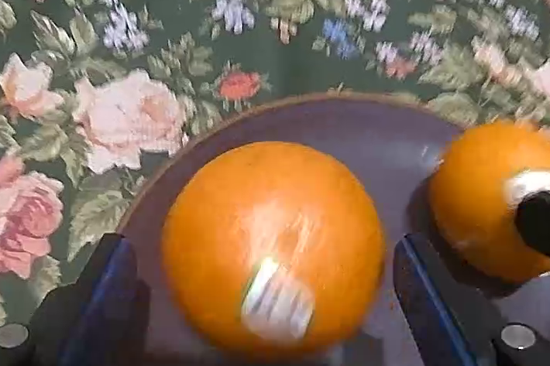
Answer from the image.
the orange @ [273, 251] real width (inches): 2.4
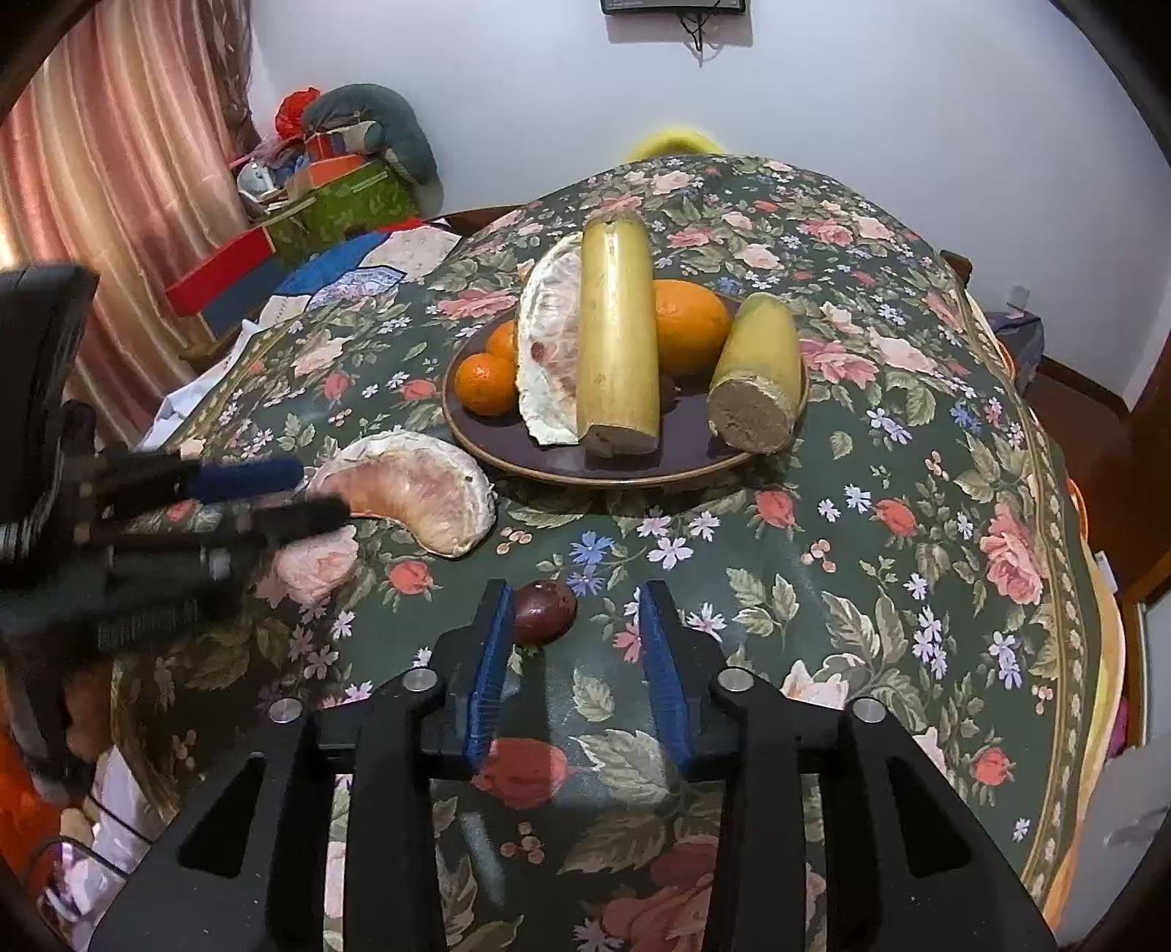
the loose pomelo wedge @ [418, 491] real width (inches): 1.7
